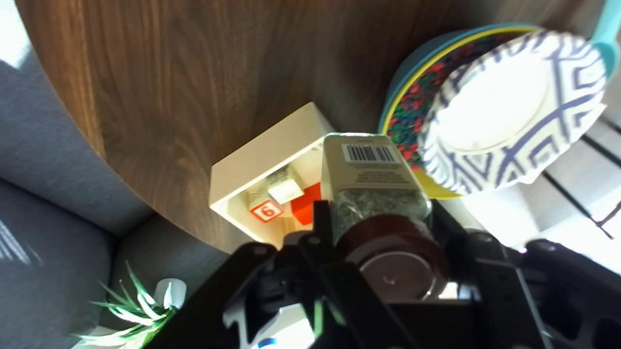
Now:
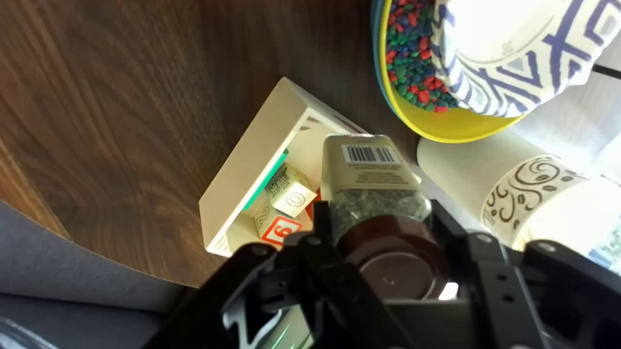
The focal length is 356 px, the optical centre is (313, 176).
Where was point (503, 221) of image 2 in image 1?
hidden
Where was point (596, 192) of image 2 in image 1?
hidden
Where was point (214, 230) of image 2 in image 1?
[221, 195]
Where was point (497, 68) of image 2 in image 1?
[463, 156]
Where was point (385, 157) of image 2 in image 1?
moved
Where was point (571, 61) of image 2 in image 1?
[513, 171]
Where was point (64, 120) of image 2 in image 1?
[141, 76]
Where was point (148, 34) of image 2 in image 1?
[227, 40]
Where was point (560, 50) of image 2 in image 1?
[509, 160]
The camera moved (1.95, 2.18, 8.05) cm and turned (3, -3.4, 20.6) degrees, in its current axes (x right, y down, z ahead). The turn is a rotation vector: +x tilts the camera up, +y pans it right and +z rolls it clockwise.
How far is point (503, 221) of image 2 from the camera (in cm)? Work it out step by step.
Same point in image 1: hidden, so can't triangulate
Depth by eye ≈ 26.4 cm
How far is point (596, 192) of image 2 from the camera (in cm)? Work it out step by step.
Same point in image 1: hidden, so can't triangulate
Depth by eye ≈ 23.6 cm
